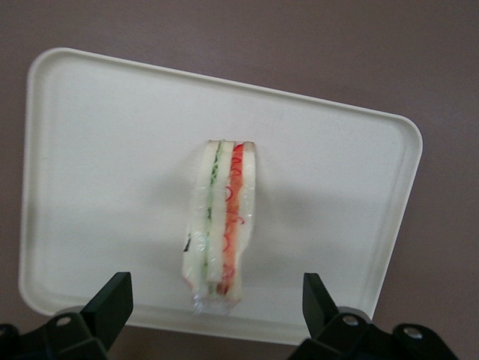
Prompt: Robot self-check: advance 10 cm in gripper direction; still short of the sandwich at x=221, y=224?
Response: No

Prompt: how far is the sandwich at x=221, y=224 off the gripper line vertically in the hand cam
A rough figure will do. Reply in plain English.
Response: The gripper's vertical error to the sandwich at x=221, y=224, expressed in its own frame, is 1 cm up.

